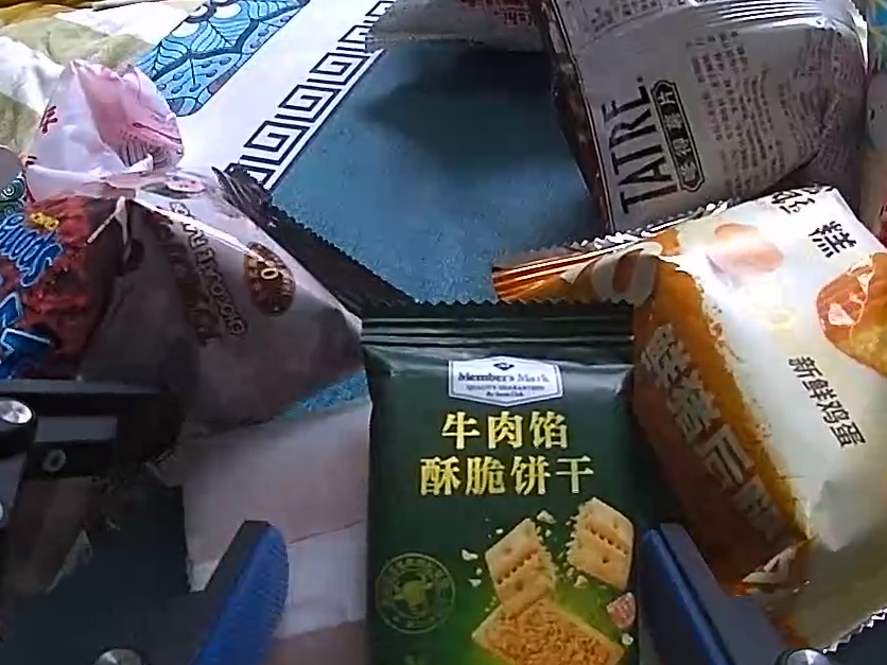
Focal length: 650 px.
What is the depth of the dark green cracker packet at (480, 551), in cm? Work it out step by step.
Real size ≈ 4.2 cm
Endpoints: (368, 551), (632, 552)
Size in pixels = √((632 − 368)² + (552 − 551)²) = 264 px
Distance = focal length × real size / size in pixels = 650 × 4.2 / 264 = 10.3 cm
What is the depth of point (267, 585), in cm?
9.8
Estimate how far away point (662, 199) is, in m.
0.158
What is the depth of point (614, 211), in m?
0.167
